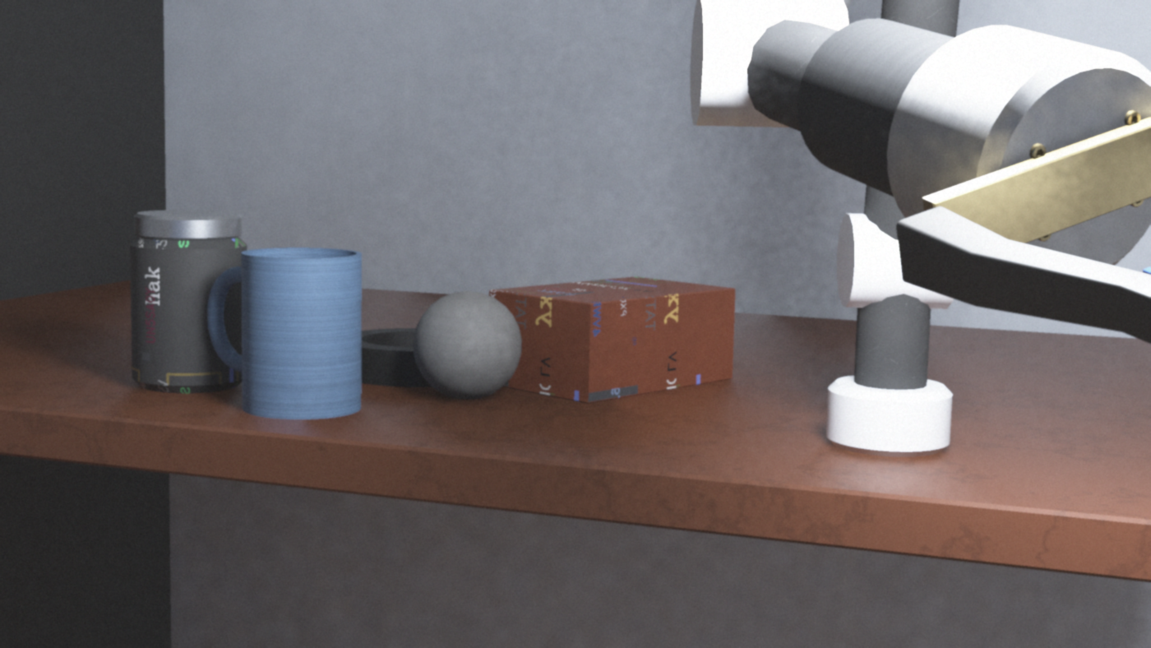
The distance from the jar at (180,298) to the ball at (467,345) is 18.3cm.
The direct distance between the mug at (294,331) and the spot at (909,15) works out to 38.7cm.
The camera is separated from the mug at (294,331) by 93.2cm.
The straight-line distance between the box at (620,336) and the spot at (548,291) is 6.6cm.
